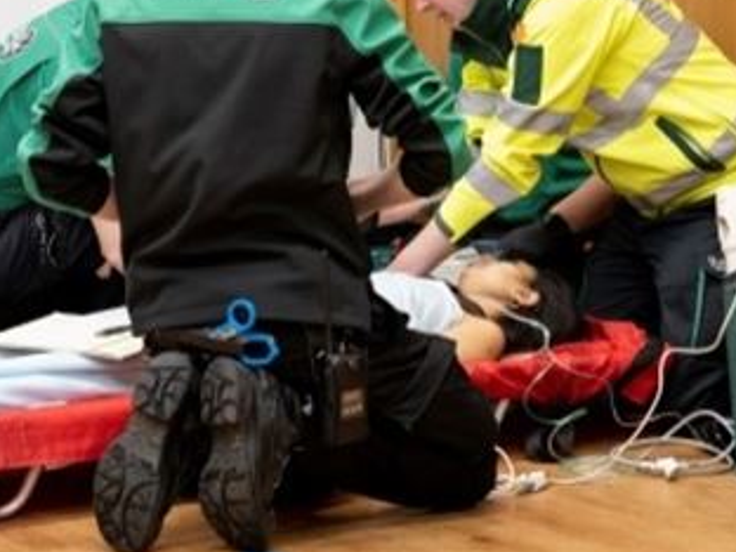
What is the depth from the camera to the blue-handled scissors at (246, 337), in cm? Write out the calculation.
Edge pixels: (230, 303), (269, 367)
True size parallel to the image plane ≈ 11.1 cm
Size in the image = √((269 - 230)² + (367 - 303)²) = 75 px
Focal length ≈ 2470 px
Depth = focal length × true size / size in the image = 2470 × 11.1 / 75 = 365.6 cm
